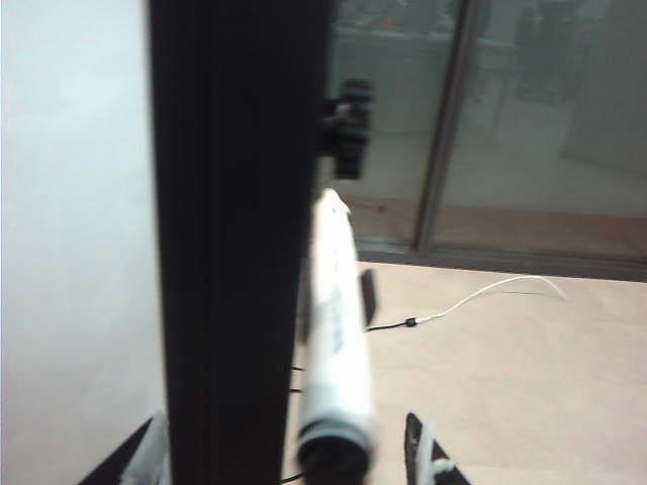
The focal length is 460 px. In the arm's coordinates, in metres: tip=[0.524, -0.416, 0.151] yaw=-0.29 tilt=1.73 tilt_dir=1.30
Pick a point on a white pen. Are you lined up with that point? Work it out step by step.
White pen: at (334, 353)
Going straight down, the gripper lands at: (286, 419)
Error right in the picture ≈ 0.008 m
Error up in the picture ≈ 0.011 m
Picture right, in the arm's axes = (cos(yaw), sin(yaw)) = (cos(-0.29), sin(-0.29)) = (0.958, -0.286)
Picture up, in the arm's axes = (-sin(yaw), cos(yaw)) = (0.286, 0.958)
Move = error right · picture right + error up · picture up = 0.008 · (0.958, -0.286) + 0.011 · (0.286, 0.958) = (0.011, 0.008) m
New position = tip + move = (0.524, -0.416) + (0.011, 0.008) = (0.535, -0.408) m
Distance to move = √(0.011² + 0.008²) = 0.014 m
Lined up (within 0.02 m)? 0.014 < 0.02, so yes
